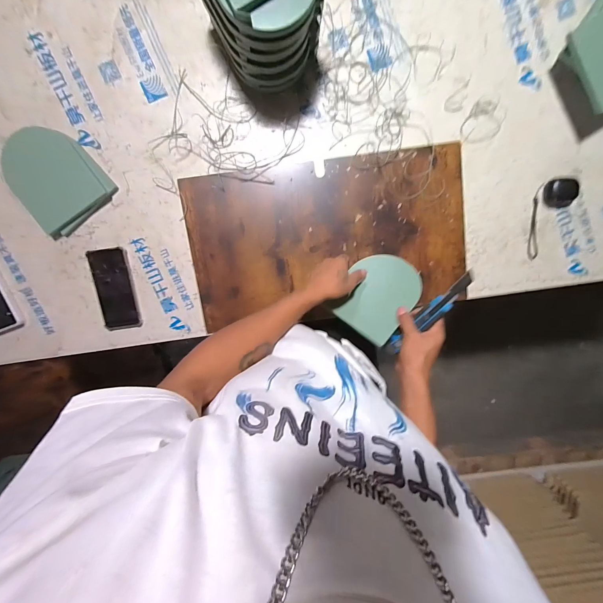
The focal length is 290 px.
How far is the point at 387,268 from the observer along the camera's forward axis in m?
0.581

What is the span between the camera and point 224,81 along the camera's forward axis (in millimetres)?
558

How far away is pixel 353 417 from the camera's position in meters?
0.274

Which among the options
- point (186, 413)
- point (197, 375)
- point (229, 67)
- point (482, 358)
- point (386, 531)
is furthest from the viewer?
point (482, 358)

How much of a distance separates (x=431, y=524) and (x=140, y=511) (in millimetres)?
189

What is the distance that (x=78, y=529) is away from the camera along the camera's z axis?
0.160 m

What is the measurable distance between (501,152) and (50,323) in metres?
0.998

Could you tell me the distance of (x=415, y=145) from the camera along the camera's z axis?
0.582m

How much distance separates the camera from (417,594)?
6.35 inches

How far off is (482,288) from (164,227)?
2.254 ft

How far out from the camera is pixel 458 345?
1.651 metres

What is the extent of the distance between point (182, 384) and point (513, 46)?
830mm

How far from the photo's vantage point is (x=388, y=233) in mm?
609

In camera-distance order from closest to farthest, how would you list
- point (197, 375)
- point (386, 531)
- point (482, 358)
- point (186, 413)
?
1. point (386, 531)
2. point (186, 413)
3. point (197, 375)
4. point (482, 358)

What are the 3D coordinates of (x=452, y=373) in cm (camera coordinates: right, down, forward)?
(87.3, 41.4, 167.3)

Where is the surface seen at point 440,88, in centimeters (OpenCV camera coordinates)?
(26.9, -41.4, 56.6)

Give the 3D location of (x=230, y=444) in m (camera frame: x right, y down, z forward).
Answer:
(-0.052, 0.105, 0.215)

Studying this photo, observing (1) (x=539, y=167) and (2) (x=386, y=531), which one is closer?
(2) (x=386, y=531)

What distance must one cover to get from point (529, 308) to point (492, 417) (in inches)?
25.00

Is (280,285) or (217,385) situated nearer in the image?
(217,385)

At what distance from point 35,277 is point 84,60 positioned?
423 mm

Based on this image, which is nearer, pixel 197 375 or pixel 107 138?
pixel 197 375

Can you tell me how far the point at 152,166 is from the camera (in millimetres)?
575
